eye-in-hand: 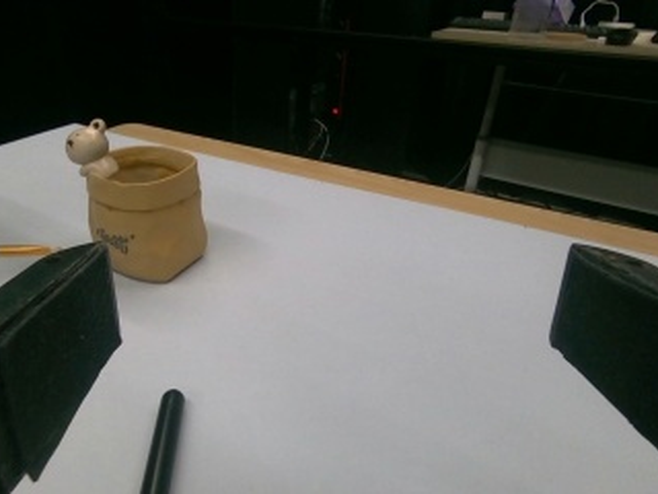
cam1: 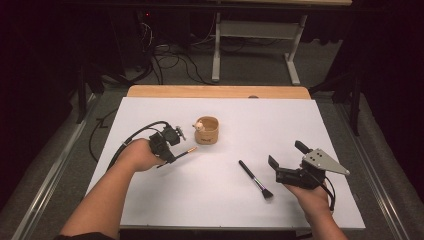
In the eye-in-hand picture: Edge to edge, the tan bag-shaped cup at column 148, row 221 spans 7.5 cm.
